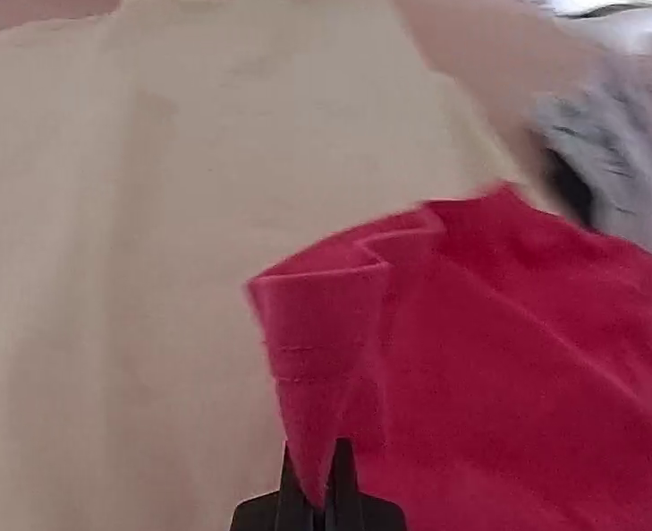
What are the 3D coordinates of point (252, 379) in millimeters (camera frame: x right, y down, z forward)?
(-31, 48, 230)

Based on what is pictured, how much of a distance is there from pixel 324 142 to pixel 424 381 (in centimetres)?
18.3

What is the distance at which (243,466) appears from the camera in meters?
0.204

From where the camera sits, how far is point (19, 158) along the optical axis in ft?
0.968

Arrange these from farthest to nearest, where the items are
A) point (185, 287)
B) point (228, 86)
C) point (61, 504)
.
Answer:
point (228, 86) → point (185, 287) → point (61, 504)

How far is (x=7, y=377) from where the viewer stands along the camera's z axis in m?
0.209

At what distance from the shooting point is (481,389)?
0.202 metres

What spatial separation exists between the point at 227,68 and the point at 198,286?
198 millimetres

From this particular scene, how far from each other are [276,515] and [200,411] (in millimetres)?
136

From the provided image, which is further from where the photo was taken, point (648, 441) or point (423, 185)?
point (423, 185)

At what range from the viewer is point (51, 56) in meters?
0.370

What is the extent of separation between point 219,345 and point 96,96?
212mm

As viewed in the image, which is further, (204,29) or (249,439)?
(204,29)

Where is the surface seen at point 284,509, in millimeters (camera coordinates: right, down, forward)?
(-7, 42, 90)

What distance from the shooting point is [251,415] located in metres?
0.219

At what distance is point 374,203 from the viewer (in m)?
0.310

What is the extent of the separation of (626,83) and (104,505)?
0.362 metres

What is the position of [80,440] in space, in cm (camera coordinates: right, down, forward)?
(-9.8, 6.8, 19.9)

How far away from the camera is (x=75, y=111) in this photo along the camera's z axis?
0.329m

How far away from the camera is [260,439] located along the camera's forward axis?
0.698 ft

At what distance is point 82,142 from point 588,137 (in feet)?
1.047

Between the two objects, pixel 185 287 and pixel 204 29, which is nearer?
pixel 185 287

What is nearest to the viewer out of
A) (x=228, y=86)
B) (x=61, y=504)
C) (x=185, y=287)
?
(x=61, y=504)
